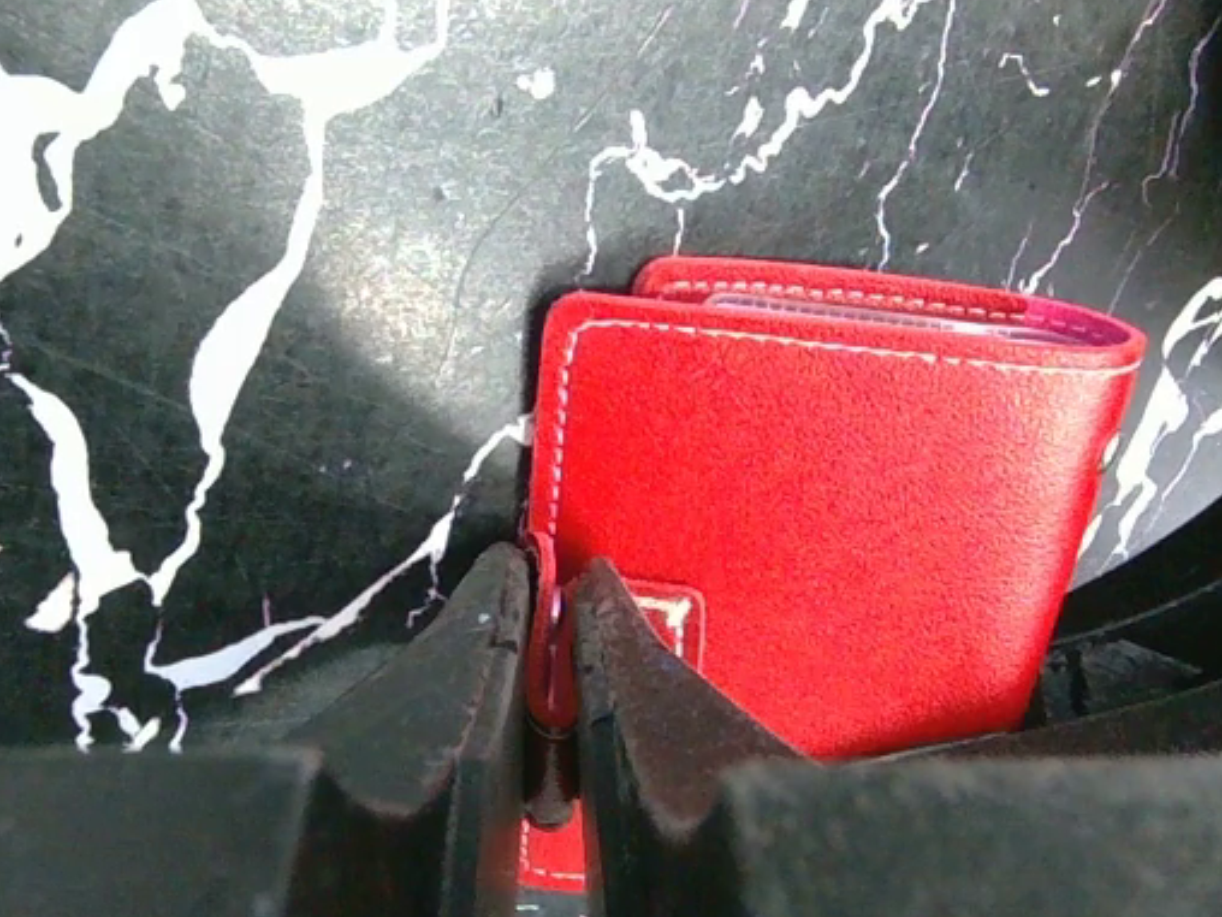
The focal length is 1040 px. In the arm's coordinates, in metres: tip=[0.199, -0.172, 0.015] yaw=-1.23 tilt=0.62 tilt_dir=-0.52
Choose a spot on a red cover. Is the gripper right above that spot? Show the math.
Red cover: at (838, 513)
Where the gripper would land: (532, 560)
Gap right in the image: about 0.034 m
Gap up in the image: about 0.011 m
Image right, in the arm's axes = (cos(yaw), sin(yaw)) = (cos(-1.23), sin(-1.23)) = (0.334, -0.942)
Image up, in the arm's axes = (-sin(yaw), cos(yaw)) = (0.942, 0.334)
Move = gap right * image right + gap up * image up = 0.034 * (0.334, -0.942) + 0.011 * (0.942, 0.334) = (0.022, -0.028) m
Goal = tip + move = (0.199, -0.172) + (0.022, -0.028) = (0.221, -0.200) m
Distance to move = sqrt(0.022^2 + (-0.028)^2) = 0.036 m
Lined up (within 0.02 m)? 0.036 >= 0.02, so no
